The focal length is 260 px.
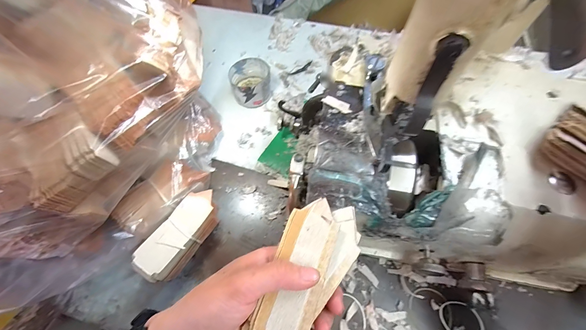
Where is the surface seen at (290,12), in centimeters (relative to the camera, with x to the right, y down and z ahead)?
(-0.9, -48.2, 83.6)

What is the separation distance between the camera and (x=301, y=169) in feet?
0.928

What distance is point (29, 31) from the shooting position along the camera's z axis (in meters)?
0.294

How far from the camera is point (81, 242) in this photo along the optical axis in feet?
1.015

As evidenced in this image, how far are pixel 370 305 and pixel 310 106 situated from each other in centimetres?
27.1

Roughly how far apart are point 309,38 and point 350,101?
0.313m

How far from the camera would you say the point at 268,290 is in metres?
0.183

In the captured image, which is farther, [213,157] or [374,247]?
[213,157]

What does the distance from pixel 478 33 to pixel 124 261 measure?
43.3 centimetres

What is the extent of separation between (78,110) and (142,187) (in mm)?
128

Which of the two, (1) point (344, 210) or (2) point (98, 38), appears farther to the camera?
(2) point (98, 38)

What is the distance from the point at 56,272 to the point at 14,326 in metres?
0.175

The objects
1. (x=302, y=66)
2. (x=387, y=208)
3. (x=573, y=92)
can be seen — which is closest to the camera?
(x=387, y=208)

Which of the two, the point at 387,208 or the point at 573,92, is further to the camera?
the point at 573,92

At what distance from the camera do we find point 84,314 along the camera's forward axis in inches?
13.01

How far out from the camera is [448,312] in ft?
1.081

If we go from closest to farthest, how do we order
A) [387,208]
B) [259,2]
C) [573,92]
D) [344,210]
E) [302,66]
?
[344,210] < [387,208] < [573,92] < [302,66] < [259,2]

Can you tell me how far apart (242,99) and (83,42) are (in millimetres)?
219

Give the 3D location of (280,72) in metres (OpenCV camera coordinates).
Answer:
(-0.024, -0.178, 0.507)

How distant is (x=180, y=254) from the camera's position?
0.317m

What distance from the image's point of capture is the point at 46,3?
0.310m

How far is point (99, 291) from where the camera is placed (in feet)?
1.127

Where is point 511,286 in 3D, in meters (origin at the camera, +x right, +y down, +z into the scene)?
(0.282, 0.157, 0.342)
